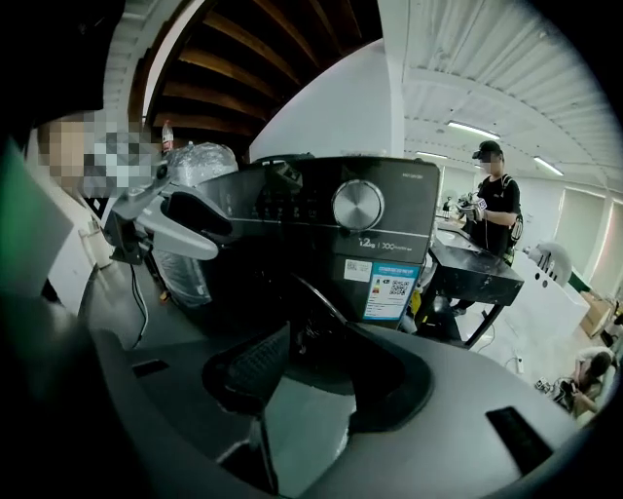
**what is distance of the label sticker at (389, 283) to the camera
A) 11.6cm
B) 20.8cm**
B)

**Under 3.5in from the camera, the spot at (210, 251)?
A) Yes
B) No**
B)

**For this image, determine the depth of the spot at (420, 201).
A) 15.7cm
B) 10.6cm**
A)

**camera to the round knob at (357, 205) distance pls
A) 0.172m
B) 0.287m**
A)

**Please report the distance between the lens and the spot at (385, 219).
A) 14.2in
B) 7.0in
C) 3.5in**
B)

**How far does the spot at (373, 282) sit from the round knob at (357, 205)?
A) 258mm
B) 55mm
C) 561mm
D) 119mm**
D)

